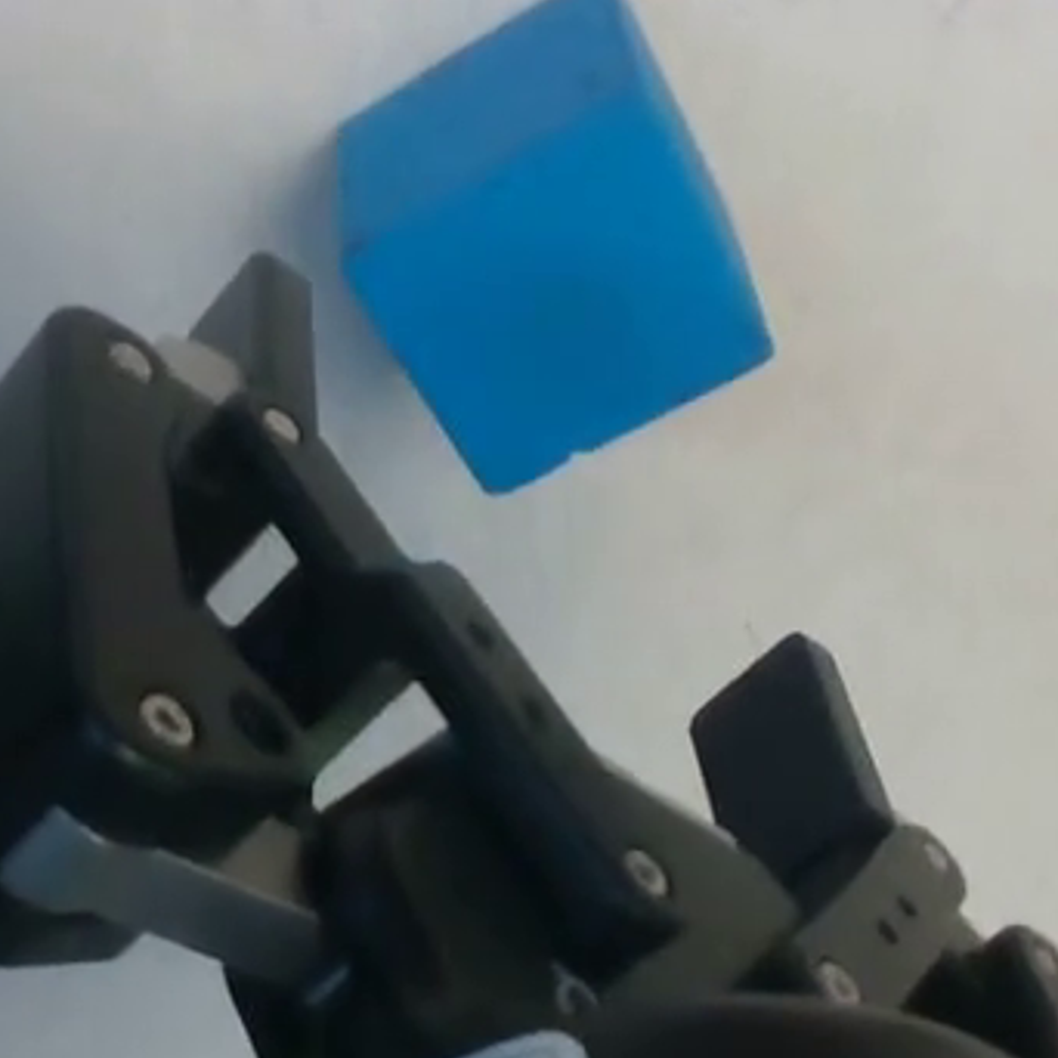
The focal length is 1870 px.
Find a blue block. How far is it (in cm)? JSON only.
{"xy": [546, 264], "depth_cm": 27.7}
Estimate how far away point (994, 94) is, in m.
0.311
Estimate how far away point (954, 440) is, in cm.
35.2
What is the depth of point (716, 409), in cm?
35.0
